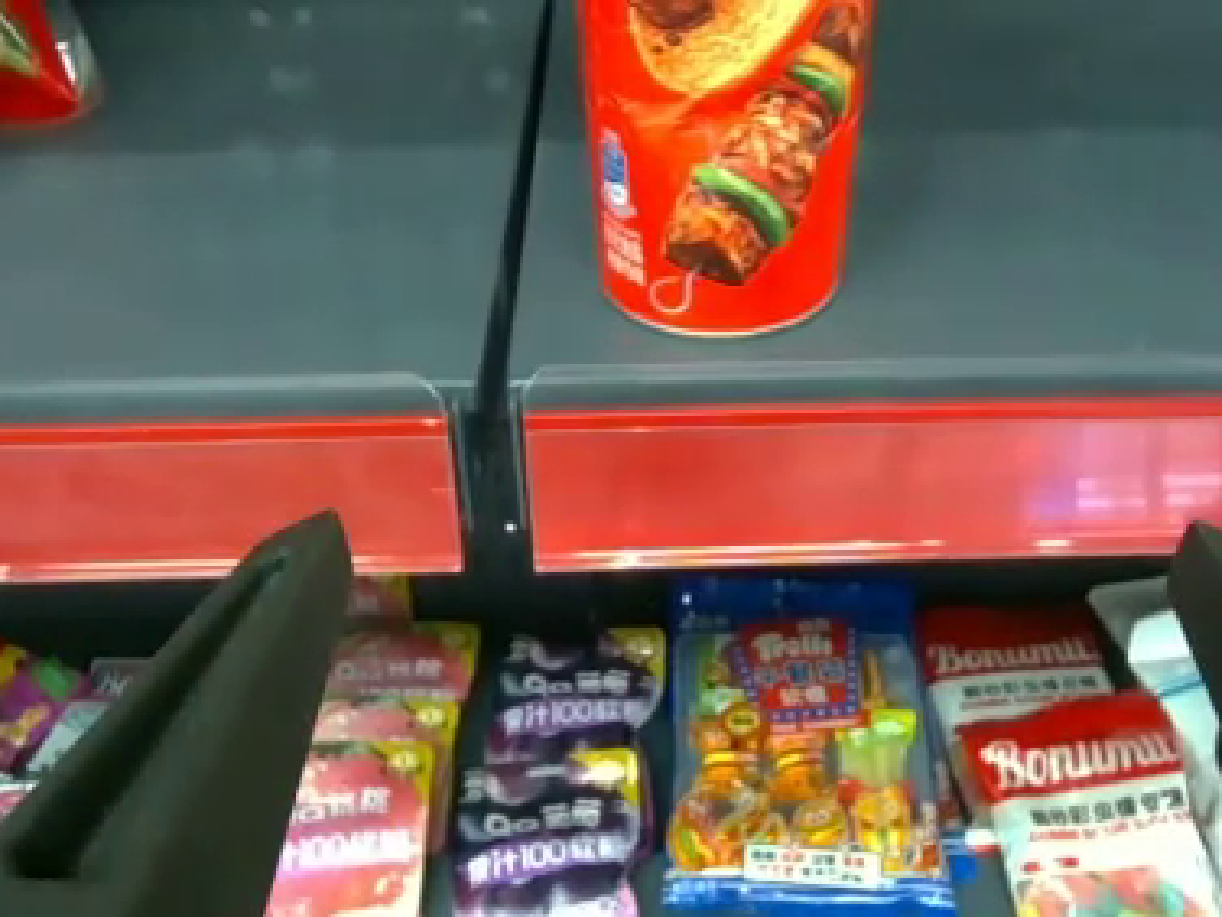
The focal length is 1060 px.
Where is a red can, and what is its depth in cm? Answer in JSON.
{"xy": [716, 147], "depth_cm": 21.0}
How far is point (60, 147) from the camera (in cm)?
30.4
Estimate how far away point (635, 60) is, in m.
0.200
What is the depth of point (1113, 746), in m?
0.572
